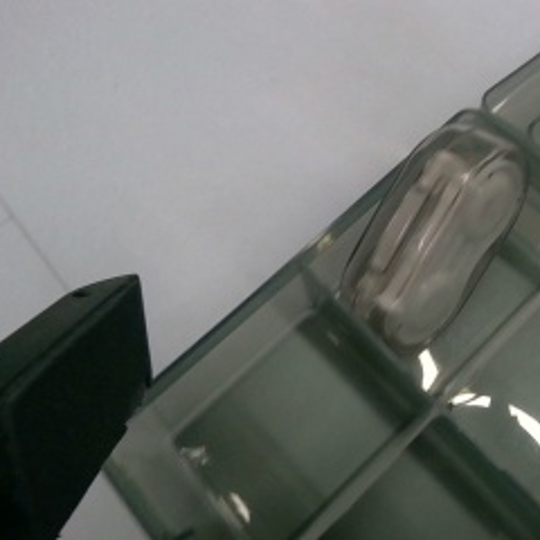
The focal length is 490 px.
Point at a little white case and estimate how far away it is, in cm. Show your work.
Position in the image: (437, 230)
Opposite edges: (375, 330), (496, 132)
Apparent size = √((496 − 375)² + (330 − 132)²) = 232 px
Actual size ≈ 5.8 cm
Depth = focal length × actual size ÷ apparent size = 490 × 5.8 ÷ 232 = 12.2 cm
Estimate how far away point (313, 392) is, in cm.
15.1
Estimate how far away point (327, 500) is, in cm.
14.1
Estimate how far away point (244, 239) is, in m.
0.171
